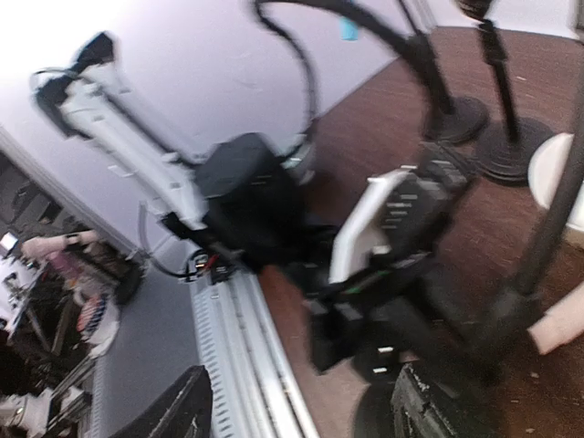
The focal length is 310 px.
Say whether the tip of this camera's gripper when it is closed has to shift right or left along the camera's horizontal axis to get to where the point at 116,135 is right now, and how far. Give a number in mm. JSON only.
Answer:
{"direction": "left", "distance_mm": 157}

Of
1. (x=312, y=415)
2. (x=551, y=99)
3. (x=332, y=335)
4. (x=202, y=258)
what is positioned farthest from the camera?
(x=202, y=258)

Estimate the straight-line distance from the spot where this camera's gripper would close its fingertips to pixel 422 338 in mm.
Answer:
73

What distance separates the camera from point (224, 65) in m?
0.62

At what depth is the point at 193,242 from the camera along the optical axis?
1.736 ft

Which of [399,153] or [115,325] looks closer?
[399,153]

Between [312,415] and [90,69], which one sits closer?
[90,69]

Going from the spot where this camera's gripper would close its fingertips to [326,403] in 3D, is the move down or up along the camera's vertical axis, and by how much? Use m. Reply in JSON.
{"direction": "down", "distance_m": 0.129}

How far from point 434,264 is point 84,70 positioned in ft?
1.06

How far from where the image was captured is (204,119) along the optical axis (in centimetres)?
66.5

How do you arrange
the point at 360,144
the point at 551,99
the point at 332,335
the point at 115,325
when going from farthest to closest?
the point at 115,325
the point at 360,144
the point at 551,99
the point at 332,335

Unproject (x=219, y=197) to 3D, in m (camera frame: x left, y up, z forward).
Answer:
(0.044, 0.011, 0.174)

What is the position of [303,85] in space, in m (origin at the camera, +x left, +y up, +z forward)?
(-0.016, 0.314, 0.695)

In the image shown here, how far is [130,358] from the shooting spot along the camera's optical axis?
0.51m

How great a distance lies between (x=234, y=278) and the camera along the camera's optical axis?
478mm

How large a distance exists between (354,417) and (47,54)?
0.82 m

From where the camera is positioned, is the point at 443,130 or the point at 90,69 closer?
the point at 90,69

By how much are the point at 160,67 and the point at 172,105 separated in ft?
0.31

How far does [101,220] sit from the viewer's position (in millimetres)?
671

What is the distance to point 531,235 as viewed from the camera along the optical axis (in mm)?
242

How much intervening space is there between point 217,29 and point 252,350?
0.63 meters

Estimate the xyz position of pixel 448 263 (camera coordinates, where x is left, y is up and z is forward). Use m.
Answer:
(-0.154, -0.047, 0.287)

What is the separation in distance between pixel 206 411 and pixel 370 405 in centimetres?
14.4

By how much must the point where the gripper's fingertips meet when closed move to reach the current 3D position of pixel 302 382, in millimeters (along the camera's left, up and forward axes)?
(-5, -121, 205)

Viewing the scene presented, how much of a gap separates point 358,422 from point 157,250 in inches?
27.23

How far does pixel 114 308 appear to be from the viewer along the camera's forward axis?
2.148 ft

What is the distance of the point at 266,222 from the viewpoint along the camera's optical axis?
0.20m
